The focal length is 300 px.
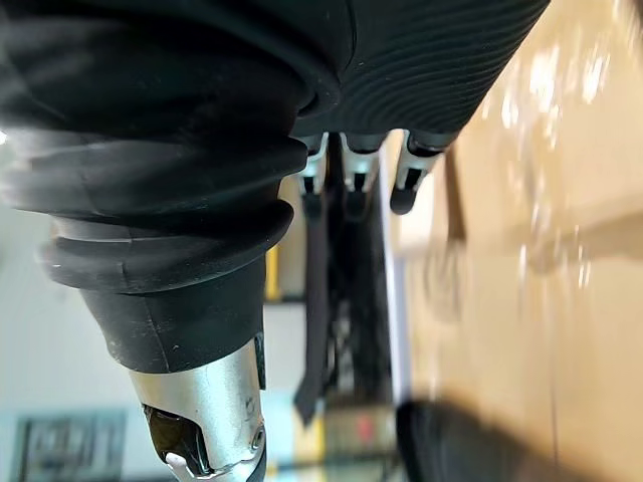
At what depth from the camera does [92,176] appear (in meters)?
0.044

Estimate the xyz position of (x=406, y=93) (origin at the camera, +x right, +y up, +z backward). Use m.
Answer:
(0.022, 0.038, -0.071)

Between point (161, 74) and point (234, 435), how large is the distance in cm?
8.0

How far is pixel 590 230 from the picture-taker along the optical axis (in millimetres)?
159

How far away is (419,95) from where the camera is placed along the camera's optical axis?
7.2 cm

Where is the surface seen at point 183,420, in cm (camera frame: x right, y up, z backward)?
(-3.0, -3.9, -7.1)

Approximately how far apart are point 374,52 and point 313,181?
9.5 cm

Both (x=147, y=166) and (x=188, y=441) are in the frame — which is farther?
(x=188, y=441)

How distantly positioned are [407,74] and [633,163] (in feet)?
0.488

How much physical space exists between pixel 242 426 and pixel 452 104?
0.323 ft

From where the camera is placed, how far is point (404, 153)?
0.435 ft

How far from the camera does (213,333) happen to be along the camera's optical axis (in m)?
0.065

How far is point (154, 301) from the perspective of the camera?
57mm

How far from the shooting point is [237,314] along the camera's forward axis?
0.220 feet

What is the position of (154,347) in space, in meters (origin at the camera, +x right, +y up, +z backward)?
(-0.032, -0.019, -0.062)

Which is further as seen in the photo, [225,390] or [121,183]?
[225,390]

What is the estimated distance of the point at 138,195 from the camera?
0.045 meters

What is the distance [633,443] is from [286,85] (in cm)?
21.6

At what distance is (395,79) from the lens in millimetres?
66

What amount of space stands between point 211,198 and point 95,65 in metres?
0.022

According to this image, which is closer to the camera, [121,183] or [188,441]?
[121,183]
